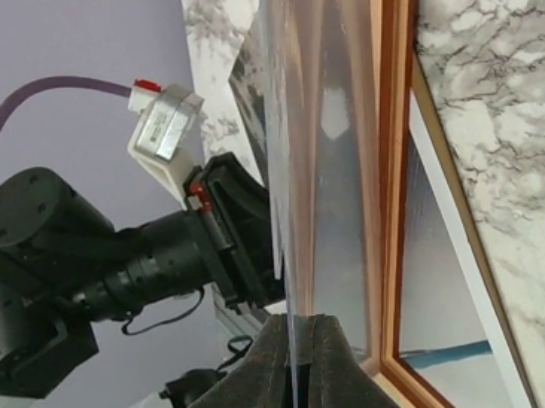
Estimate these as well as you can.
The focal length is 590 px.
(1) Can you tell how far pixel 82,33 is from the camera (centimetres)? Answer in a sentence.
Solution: The range from the camera to pixel 82,33 is 80.1 cm.
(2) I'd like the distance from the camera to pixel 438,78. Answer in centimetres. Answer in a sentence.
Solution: Measured from the camera, pixel 438,78 is 34.7 cm away.
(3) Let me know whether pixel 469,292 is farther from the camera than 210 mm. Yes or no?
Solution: yes
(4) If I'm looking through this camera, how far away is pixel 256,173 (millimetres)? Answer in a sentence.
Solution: The estimated depth of pixel 256,173 from the camera is 653 mm.
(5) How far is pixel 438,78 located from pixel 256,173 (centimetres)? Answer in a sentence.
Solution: A string stretched from pixel 438,78 to pixel 256,173 would measure 32.9 cm.
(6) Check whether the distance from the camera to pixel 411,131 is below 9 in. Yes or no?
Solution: no
